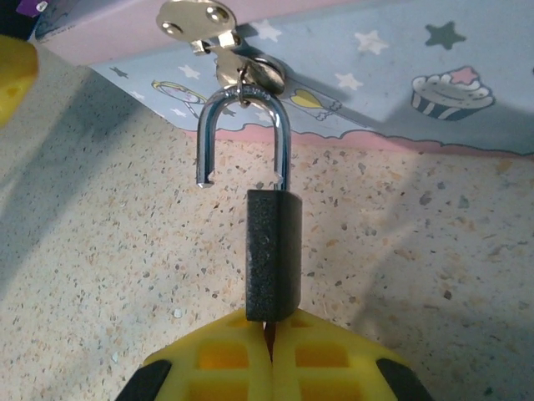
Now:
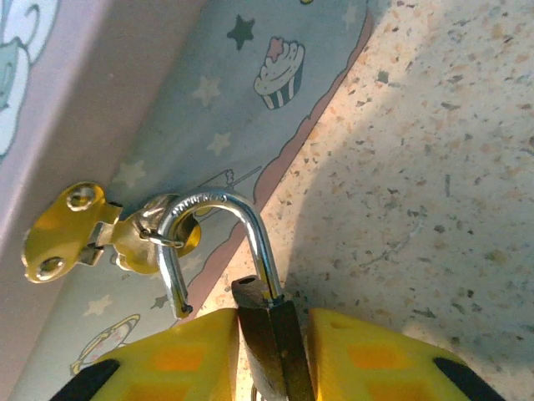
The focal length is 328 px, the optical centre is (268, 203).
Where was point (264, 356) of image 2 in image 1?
moved
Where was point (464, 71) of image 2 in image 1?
out of view
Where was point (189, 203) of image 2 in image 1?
moved
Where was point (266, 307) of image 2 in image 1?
moved
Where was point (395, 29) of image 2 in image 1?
out of view
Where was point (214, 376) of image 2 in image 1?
on the gripper
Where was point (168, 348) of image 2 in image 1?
on the gripper
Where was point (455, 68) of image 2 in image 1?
out of view
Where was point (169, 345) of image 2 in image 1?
on the gripper
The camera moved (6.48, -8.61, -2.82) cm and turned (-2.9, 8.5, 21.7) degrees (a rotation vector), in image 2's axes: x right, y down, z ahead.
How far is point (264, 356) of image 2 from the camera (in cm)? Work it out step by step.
Same point in image 1: it moved, so can't triangulate
Depth ~ 8.3 cm
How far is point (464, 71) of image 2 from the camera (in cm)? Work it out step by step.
Same point in image 1: out of view, so can't triangulate
Depth ~ 8.7 cm
